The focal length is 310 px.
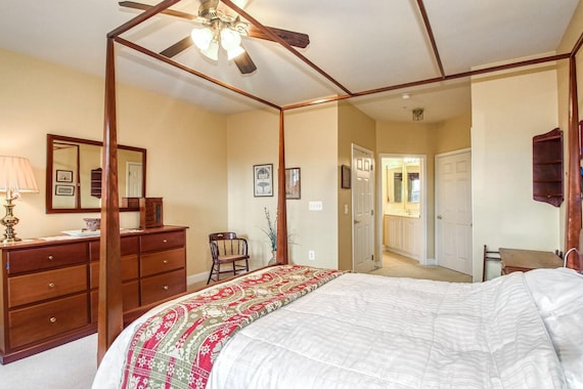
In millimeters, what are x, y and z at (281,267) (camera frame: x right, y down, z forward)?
(-75, 559, 2344)

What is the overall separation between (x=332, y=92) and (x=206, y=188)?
2296 mm

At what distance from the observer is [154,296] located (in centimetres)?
332

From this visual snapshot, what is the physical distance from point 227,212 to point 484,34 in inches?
156

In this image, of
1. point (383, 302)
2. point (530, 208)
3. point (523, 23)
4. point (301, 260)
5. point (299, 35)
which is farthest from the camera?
point (301, 260)

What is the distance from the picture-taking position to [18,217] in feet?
9.29

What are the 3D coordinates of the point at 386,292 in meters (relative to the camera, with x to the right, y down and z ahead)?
(0.54, 0.56, 1.74)

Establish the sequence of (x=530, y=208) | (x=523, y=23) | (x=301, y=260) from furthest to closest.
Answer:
(x=301, y=260) > (x=530, y=208) > (x=523, y=23)

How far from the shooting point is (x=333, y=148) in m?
4.11

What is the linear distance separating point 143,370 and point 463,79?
157 inches

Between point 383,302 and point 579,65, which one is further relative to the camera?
point 579,65

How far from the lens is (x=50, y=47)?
2774mm

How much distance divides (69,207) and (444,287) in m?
3.47

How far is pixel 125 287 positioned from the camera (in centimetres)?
303

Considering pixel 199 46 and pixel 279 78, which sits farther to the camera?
pixel 279 78

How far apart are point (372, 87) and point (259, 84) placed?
1.39 meters

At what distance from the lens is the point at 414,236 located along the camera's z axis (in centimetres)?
598

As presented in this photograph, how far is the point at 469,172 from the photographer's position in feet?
15.9

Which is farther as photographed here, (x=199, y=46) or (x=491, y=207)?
(x=491, y=207)

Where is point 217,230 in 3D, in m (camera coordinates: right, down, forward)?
(-1.17, 0.57, 4.84)

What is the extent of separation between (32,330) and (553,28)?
4.82 m

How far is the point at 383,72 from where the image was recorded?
11.0 ft

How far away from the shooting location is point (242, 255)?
440cm
